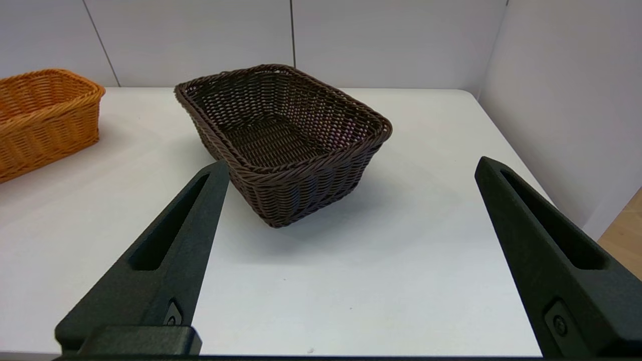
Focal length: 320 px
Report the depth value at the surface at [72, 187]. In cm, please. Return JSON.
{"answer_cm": 43.1}

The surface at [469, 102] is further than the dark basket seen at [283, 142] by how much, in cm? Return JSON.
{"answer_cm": 11.4}

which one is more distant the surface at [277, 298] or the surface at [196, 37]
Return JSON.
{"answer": "surface at [196, 37]"}

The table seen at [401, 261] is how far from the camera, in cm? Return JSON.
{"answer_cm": 32.6}

